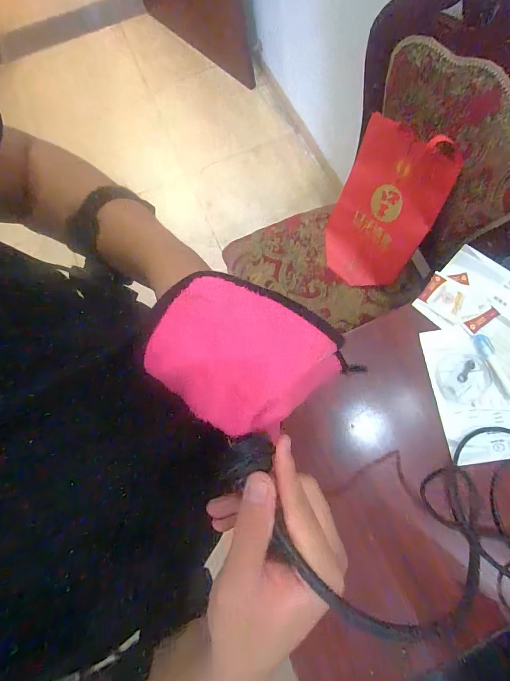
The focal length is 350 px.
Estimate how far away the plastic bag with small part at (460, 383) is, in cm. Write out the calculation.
Opposite edges: (435, 380), (492, 380)
True size ≈ 9.6 cm
Apparent size = 492 − 435 = 57 px
Depth = focal length × true size ÷ apparent size = 350 × 9.6 ÷ 57 = 58.9 cm
